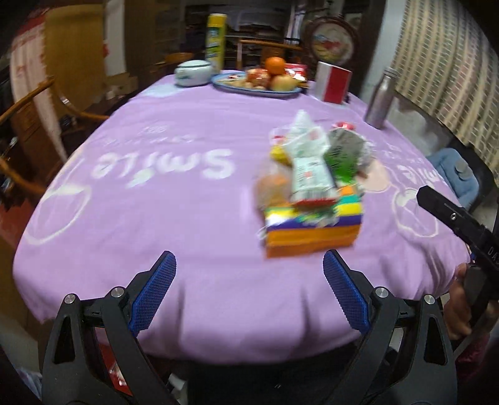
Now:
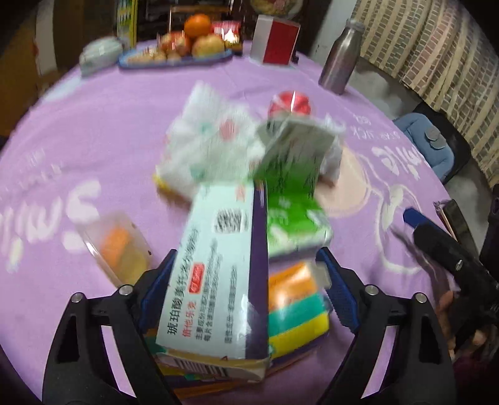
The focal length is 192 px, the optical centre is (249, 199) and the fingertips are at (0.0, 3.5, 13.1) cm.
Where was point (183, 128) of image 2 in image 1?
[295, 129]
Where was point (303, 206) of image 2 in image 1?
[347, 181]
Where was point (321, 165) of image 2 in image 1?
[358, 161]
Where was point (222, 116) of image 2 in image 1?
[311, 128]
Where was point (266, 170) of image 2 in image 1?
[330, 154]
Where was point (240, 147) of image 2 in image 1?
[318, 144]
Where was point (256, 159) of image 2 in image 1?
[325, 150]
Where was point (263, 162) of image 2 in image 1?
[330, 149]
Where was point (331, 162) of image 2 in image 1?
[364, 160]
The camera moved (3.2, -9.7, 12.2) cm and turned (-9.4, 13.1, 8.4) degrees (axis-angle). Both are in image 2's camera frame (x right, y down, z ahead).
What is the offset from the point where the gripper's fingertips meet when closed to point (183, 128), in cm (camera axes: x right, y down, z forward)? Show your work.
Match in image 1: (295, 129)
Lens distortion: too large to triangulate
Estimated depth ≈ 11.8 cm
Right of the camera ≈ -4.5 cm
Down from the camera ≈ -4.8 cm
From the fingertips = (right, down, depth) − fingertips = (-4.5, -4.8, 11.8) − (0.0, 3.5, 13.1) = (-4.5, -8.3, -1.3) cm
Between the fingers? no
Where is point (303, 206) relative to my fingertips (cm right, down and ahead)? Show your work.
Match in image 1: (347, 181)
Lens distortion: too large to triangulate
Estimated depth ≈ 15.6 cm
Right of the camera = (x − centre x) × depth ÷ focal length = (303 − 249) × 15.6 ÷ 192 = 4.4 cm
Down from the camera = (y − centre y) × depth ÷ focal length = (206 − 199) × 15.6 ÷ 192 = 0.6 cm
From the fingertips = (right, down, depth) − fingertips = (4.4, 0.6, 15.6) − (0.0, 3.5, 13.1) = (4.4, -2.9, 2.5) cm
Between the fingers? no
